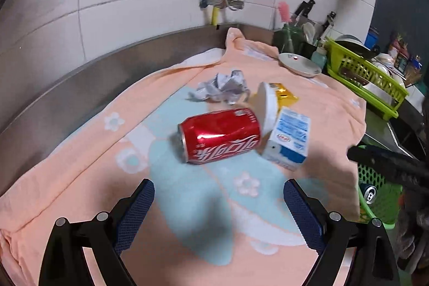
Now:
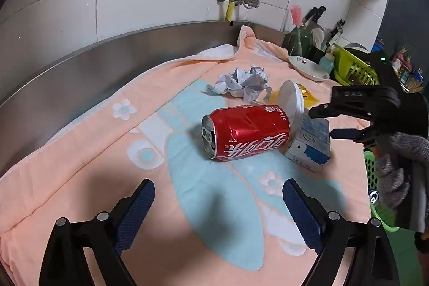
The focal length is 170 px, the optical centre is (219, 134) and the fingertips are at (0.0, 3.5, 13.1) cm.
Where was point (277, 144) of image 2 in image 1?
[250, 146]
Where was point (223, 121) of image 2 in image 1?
[192, 128]
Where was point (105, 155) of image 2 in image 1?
[98, 163]
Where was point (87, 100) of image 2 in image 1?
[82, 115]
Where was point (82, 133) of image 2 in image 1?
[79, 144]
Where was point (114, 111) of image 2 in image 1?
[105, 124]
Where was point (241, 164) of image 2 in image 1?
[216, 166]
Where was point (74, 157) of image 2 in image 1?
[72, 166]
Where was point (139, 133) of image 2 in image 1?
[126, 142]
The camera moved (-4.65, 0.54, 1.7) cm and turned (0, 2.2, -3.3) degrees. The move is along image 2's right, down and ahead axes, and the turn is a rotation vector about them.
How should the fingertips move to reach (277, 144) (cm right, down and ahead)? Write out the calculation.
In image 1: (250, 146)
Lens distortion: too large to triangulate
Depth by eye ≈ 22.1 cm
Right of the camera ≈ 8.0 cm
Down from the camera ≈ 1.4 cm
From the fingertips = (right, down, depth) - fingertips = (8.0, 1.4, 22.1) - (0.0, 3.5, 13.1) = (8.0, -2.1, 9.0) cm
If I closed now, would that point be between the fingertips? no
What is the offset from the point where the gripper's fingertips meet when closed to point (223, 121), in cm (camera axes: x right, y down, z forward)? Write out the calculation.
In image 1: (192, 128)
Lens distortion: small
Corrected for the turn = (192, 128) rotated by (0, -2.2, 3.3) degrees = (186, 126)
Parallax in x = 186 - 223 = -37 px
Pixels from centre = 186 - 219 = -33 px
Depth = (focal length × move right - pixels from centre × move ahead) / parallax = (170 × (-4.65) - (-33) × 1.7) / (-37) = (-790.5 - (-56.1)) / (-37) = -734.4 / (-37) = 19.8 cm
Right of the camera = (x - centre x) × depth / focal length = (223 - 219) × 19.8 / 170 = 0.5 cm
Down from the camera = (y - centre y) × depth / focal length = (121 - 134) × 19.8 / 170 = -1.5 cm
From the fingertips = (right, down, depth) - fingertips = (0.5, -1.5, 19.8) - (0.0, 3.5, 13.1) = (0.5, -5.0, 6.7) cm
If I closed now, would that point be between the fingertips? no
